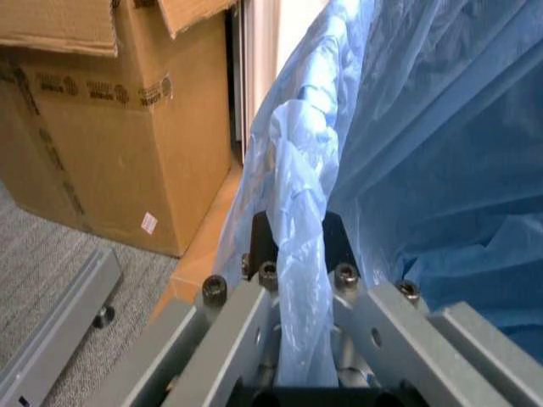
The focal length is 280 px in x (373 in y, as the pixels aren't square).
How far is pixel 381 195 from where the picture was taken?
0.806 ft

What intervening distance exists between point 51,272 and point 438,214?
777mm

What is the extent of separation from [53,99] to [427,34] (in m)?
0.621

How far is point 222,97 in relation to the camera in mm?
755

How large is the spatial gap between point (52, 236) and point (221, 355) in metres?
0.841

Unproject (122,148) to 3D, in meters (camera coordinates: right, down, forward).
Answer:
(-0.289, -0.083, 0.542)

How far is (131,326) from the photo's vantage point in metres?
0.564

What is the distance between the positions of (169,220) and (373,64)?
526mm

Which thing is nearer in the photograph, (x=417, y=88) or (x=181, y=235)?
(x=417, y=88)

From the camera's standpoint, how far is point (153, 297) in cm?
60.6

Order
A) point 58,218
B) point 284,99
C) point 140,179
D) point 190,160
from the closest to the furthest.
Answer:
point 284,99 < point 140,179 < point 190,160 < point 58,218

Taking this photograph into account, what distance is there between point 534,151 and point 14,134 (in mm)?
843

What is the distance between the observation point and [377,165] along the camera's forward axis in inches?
8.93

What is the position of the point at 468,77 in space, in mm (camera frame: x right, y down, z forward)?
(129, -61, 175)

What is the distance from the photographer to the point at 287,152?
102 millimetres

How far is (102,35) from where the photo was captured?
1.325ft

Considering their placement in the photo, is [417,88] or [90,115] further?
[90,115]

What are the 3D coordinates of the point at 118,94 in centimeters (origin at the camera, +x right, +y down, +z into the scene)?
(-26.6, -14.6, 48.4)

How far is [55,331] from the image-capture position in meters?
0.452

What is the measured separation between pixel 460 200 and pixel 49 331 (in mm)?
588

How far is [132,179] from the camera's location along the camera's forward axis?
0.575 meters

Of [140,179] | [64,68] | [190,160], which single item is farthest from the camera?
[190,160]

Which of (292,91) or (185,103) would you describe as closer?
(292,91)
